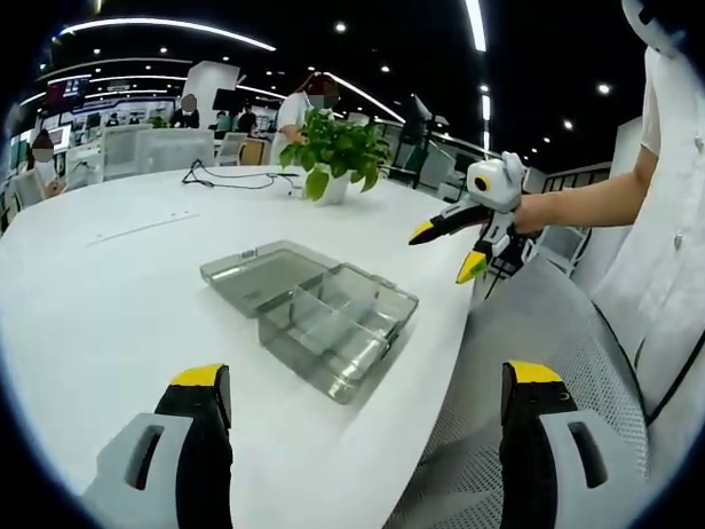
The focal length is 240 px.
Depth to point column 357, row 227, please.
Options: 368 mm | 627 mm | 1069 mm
627 mm
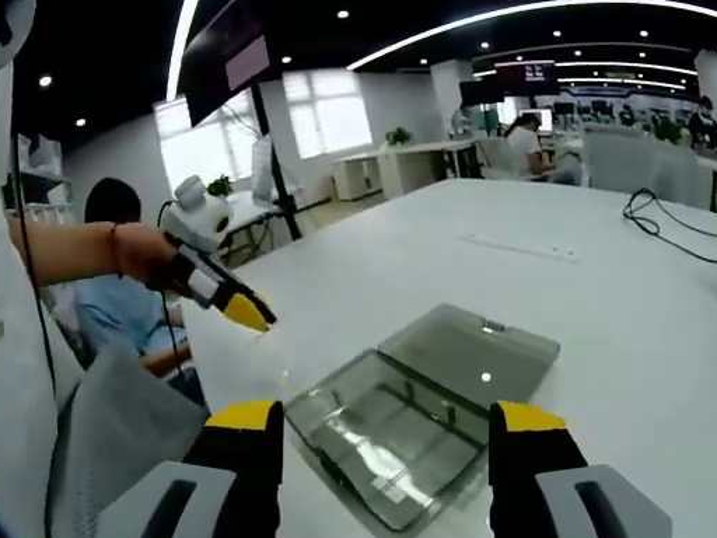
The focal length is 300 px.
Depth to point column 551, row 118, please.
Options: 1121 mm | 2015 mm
2015 mm
